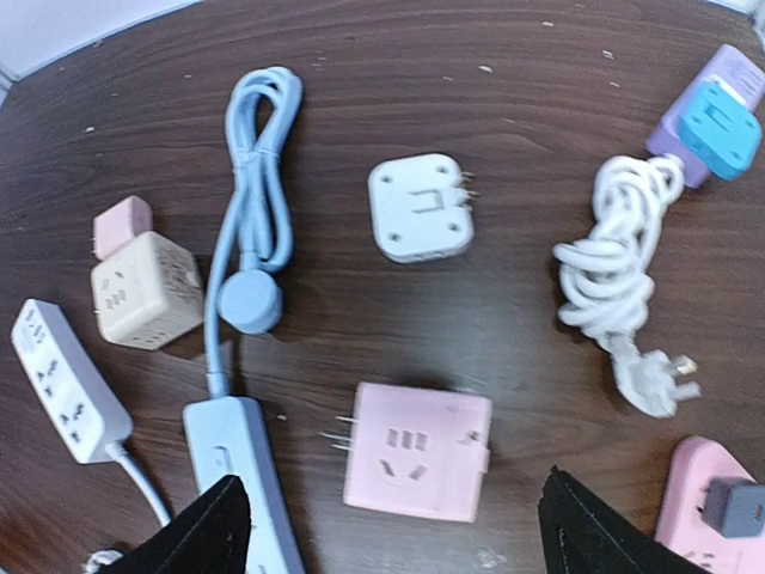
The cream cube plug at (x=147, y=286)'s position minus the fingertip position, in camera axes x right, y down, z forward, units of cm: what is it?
(-14.5, -5.4, 12.1)
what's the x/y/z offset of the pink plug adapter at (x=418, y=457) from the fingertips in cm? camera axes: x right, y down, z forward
(1.2, 2.1, 7.6)
